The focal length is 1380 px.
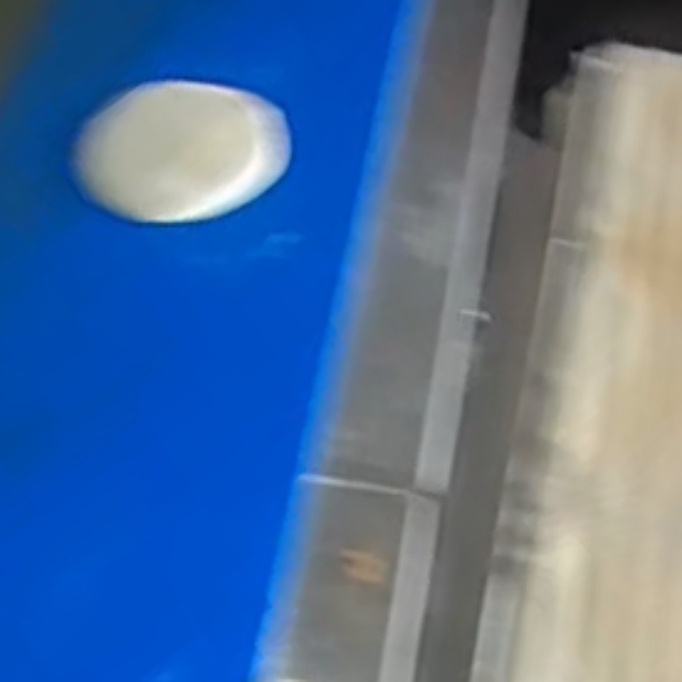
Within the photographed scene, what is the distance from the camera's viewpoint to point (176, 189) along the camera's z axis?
677 mm

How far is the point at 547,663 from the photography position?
0.524 meters

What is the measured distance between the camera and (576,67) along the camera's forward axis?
0.786 meters

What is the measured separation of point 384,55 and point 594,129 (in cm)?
11.9

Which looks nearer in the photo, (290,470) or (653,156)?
(290,470)

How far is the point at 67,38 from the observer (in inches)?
29.23

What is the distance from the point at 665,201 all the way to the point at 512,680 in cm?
28.2

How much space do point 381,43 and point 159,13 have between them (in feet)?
0.396

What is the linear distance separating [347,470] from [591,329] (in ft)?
0.451

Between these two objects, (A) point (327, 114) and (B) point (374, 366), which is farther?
(A) point (327, 114)

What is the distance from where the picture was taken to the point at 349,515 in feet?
1.889

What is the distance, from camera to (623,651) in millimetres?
529

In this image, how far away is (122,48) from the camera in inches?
28.70

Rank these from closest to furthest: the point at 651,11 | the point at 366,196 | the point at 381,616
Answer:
the point at 381,616, the point at 366,196, the point at 651,11

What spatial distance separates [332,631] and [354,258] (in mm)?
198

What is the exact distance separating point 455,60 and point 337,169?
0.106 m

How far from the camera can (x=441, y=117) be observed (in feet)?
2.375

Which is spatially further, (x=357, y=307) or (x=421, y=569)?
(x=357, y=307)

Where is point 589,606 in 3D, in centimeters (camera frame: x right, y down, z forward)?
(9.8, 10.5, 54.0)

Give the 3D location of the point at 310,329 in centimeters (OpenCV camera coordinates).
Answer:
(-1.4, -0.5, 62.8)

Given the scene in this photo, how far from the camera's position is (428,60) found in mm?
745

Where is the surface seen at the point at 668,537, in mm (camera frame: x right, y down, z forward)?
(136, 82, 566)

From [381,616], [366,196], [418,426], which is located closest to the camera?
[381,616]
